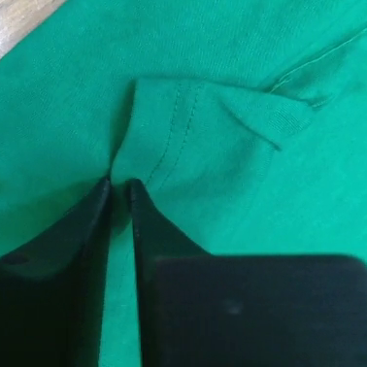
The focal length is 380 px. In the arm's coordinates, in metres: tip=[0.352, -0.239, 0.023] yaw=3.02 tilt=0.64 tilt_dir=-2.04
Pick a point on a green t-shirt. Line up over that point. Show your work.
Green t-shirt: at (211, 48)
Where the gripper would land: (116, 180)
Gap right in the image ≈ 0.037 m
Gap up in the image ≈ 0.052 m
Image right, in the arm's axes = (cos(yaw), sin(yaw)) = (cos(3.02), sin(3.02)) = (-0.993, 0.121)
Image up, in the arm's axes = (-sin(yaw), cos(yaw)) = (-0.121, -0.993)
Move = gap right × image right + gap up × image up = 0.037 × (-0.993, 0.121) + 0.052 × (-0.121, -0.993) = (-0.043, -0.047) m
Goal = tip + move = (0.352, -0.239) + (-0.043, -0.047) = (0.309, -0.286) m
Distance to move = √((-0.043)² + (-0.047)²) = 0.064 m
Lined up to begin with (within 0.02 m)? 0.064 ≥ 0.02, so no
